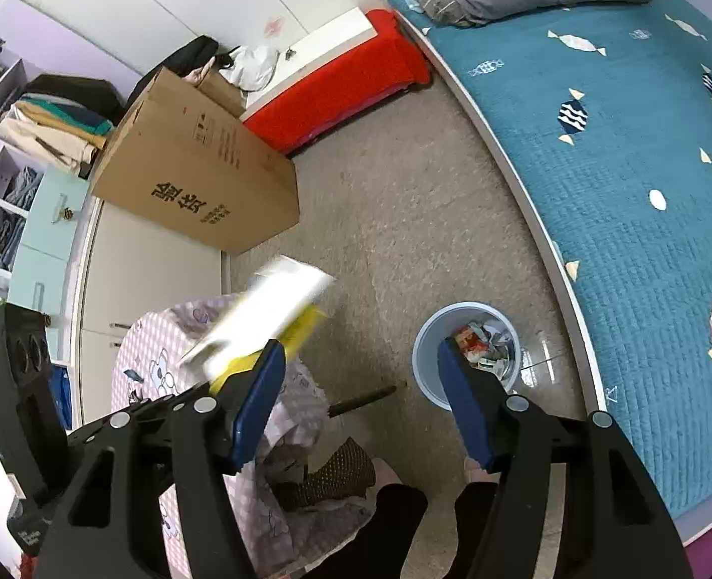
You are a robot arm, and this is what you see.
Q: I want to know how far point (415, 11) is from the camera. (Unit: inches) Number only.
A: 28
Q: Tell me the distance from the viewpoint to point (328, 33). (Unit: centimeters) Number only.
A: 98
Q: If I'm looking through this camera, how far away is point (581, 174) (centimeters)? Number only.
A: 42
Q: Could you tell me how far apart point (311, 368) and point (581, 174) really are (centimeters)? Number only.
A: 104
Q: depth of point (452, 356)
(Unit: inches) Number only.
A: 4
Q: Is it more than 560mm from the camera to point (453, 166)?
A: Yes
